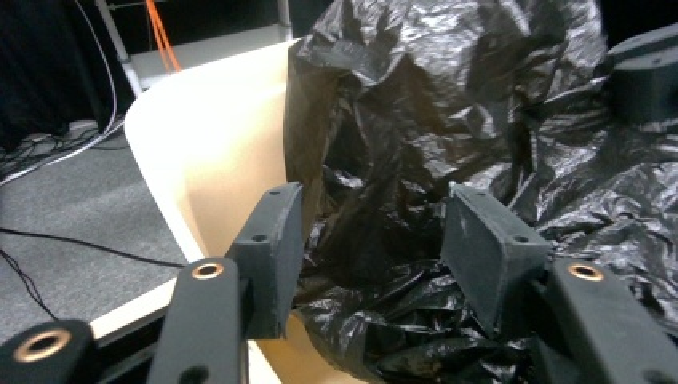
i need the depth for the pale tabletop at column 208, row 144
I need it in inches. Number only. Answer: 6.3
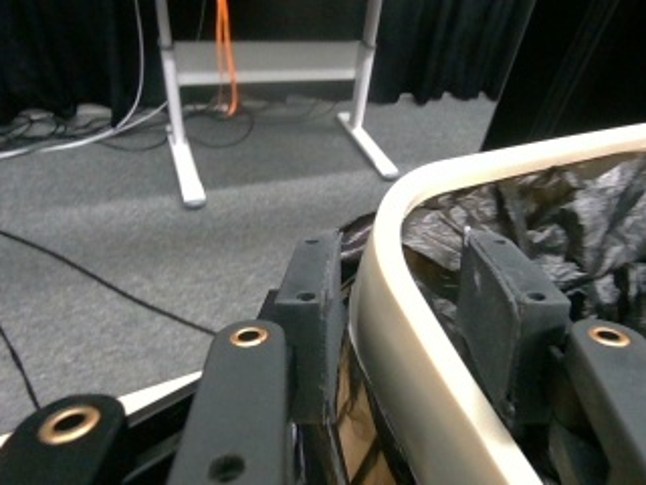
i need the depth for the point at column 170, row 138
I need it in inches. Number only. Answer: 67.5
